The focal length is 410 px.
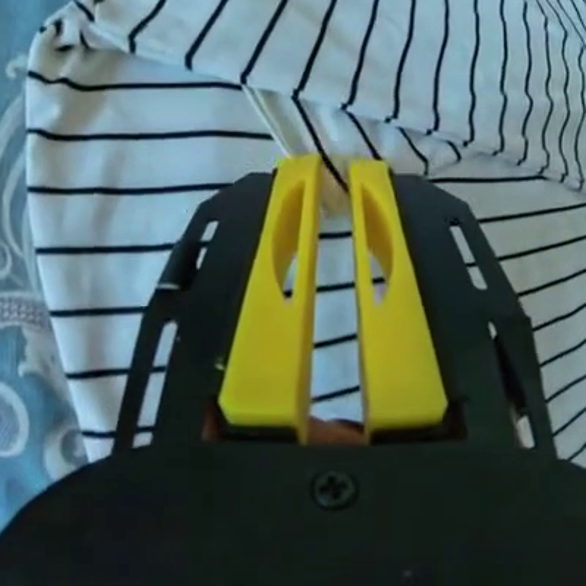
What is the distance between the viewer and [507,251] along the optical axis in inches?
11.61

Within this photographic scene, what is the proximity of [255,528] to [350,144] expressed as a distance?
23.5cm

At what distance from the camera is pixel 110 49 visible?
7.95 inches

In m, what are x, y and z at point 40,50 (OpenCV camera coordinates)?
(-0.155, -0.129, 0.187)

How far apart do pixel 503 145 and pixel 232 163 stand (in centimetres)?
21.7

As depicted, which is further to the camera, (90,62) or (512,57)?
(512,57)

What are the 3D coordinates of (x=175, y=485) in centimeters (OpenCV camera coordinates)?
(-1.7, 2.9, 5.8)

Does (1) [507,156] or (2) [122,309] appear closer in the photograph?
(2) [122,309]

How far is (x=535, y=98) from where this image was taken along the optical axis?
11.91 inches

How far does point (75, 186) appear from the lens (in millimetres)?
199

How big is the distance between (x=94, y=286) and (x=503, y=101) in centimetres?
33.2

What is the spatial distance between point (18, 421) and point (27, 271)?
7.8cm

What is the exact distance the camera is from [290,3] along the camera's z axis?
0.231m

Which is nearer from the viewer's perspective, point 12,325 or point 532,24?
point 12,325

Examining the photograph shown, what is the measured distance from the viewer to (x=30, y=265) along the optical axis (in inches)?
7.60

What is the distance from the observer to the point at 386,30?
0.255 meters

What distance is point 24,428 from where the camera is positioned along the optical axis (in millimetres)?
190

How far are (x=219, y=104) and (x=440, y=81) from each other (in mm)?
172

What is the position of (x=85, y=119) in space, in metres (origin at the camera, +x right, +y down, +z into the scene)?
(-0.119, -0.089, 0.201)

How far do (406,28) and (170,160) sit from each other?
209mm

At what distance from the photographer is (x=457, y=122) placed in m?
0.271
